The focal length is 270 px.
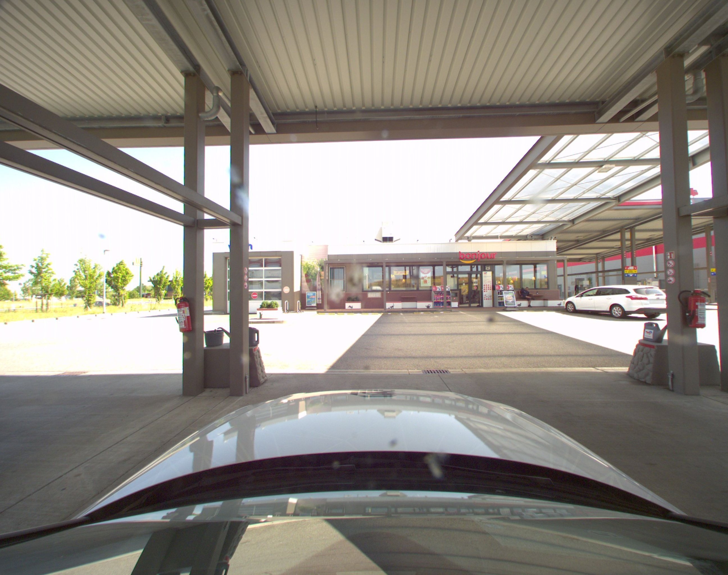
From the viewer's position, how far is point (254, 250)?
16876mm

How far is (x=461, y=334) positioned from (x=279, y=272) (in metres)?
15.5

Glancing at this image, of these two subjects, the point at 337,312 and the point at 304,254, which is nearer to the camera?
the point at 337,312

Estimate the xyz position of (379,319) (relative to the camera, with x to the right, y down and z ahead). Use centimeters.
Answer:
(50, 160, 1331)

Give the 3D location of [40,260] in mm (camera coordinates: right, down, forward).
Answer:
(-28724, -2159, 23819)

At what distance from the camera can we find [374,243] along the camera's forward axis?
1843 centimetres

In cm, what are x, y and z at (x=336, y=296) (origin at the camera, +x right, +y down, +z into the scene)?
(-218, 73, 1841)

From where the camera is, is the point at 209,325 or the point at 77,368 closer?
the point at 77,368

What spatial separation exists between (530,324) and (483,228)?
31.4 feet

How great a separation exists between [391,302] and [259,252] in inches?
349

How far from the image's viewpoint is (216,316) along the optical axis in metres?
15.5

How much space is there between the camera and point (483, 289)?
18107 mm

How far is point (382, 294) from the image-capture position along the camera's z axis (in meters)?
18.3

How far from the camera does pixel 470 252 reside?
1828 cm

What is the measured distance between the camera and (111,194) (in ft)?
9.00

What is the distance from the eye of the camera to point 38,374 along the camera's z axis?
5241mm

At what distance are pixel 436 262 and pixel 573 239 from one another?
608 inches

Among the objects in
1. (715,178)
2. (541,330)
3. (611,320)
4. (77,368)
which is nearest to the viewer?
(715,178)

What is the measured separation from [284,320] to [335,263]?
24.4ft

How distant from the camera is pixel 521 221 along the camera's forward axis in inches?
612

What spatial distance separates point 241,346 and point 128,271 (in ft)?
117

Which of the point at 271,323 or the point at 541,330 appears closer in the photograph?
the point at 541,330

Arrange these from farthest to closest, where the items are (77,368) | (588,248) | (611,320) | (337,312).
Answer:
(588,248), (337,312), (611,320), (77,368)
